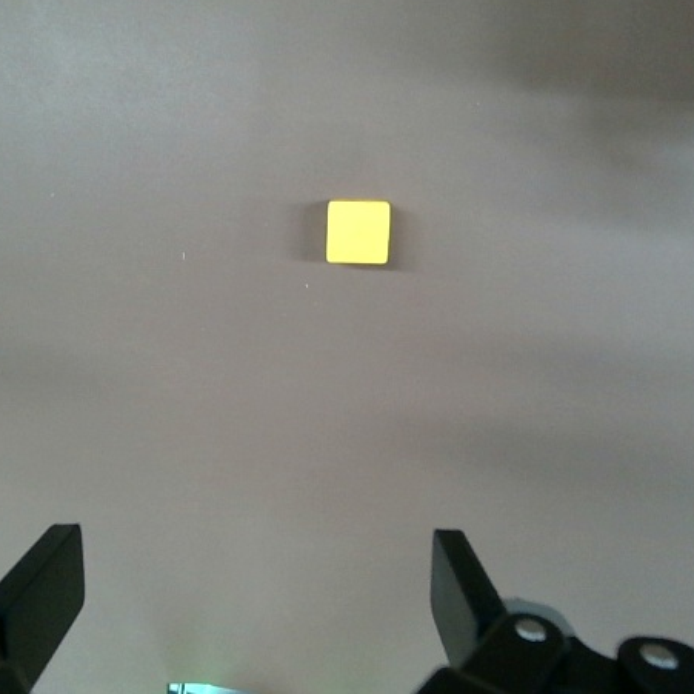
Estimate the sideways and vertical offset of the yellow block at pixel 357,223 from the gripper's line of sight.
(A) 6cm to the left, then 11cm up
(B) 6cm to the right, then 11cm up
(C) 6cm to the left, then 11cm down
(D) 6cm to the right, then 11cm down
(B) 6cm to the right, then 11cm up
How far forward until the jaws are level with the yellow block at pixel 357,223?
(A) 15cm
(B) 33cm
(B) 33cm
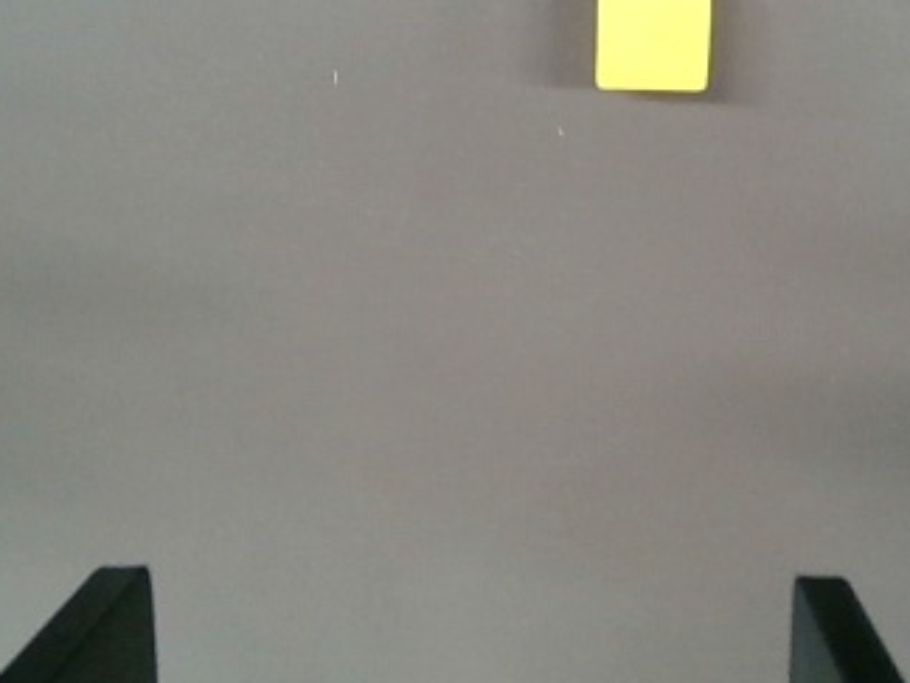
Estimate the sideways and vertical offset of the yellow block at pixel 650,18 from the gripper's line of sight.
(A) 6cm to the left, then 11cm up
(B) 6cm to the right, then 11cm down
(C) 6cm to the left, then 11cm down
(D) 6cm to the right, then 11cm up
(D) 6cm to the right, then 11cm up
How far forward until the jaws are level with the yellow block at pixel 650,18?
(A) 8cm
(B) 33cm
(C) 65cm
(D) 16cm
(B) 33cm
